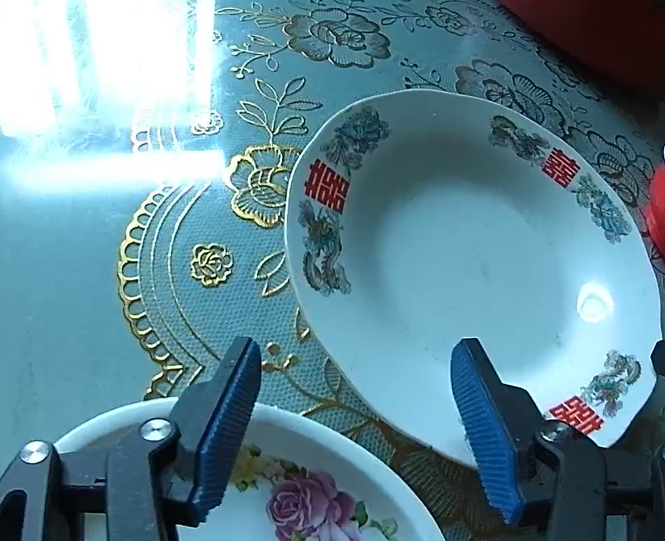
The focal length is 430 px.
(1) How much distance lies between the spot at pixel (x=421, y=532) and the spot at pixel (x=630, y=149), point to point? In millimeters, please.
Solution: 378 millimeters
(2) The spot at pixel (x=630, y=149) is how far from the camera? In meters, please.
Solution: 0.324 meters
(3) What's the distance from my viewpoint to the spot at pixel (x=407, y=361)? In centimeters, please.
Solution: 17.1 centimeters
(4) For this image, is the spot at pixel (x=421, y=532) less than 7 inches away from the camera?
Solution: yes
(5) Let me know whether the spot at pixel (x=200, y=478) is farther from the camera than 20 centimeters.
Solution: no
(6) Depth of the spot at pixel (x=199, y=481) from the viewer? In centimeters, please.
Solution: 7.3 centimeters
